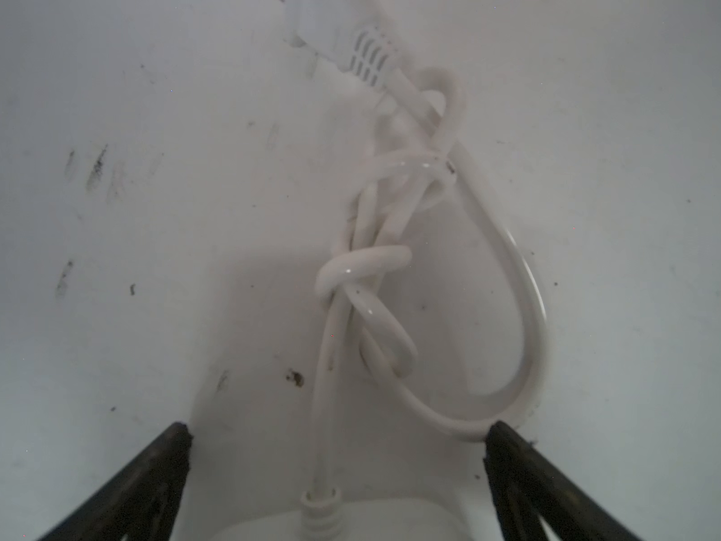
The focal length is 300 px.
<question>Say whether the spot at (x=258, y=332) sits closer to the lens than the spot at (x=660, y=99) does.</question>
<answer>yep</answer>
